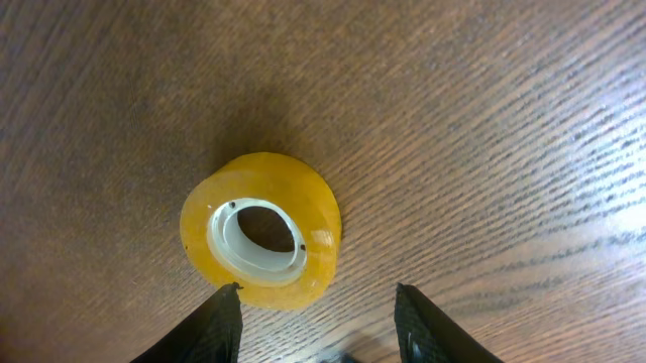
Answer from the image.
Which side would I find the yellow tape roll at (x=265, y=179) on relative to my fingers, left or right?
left
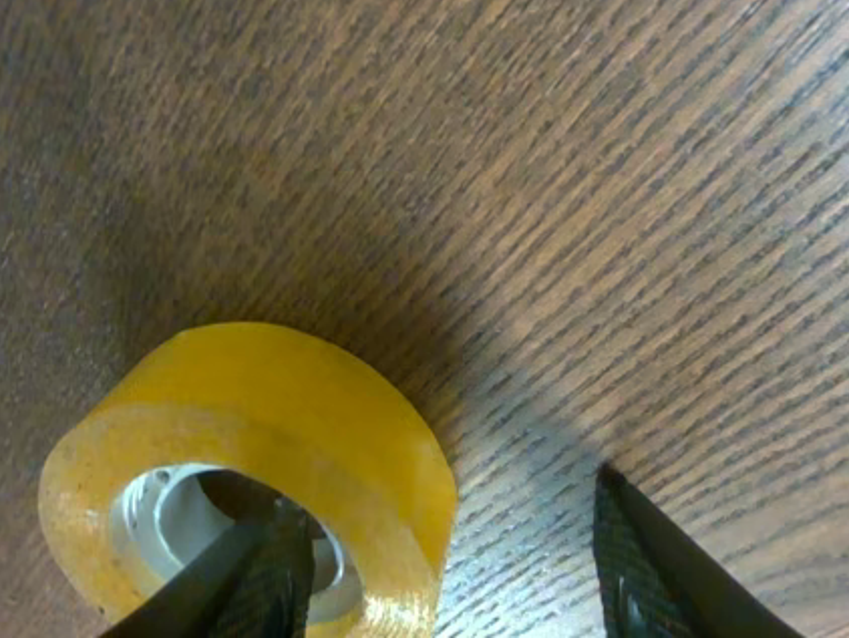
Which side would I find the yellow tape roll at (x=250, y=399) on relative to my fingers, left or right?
left
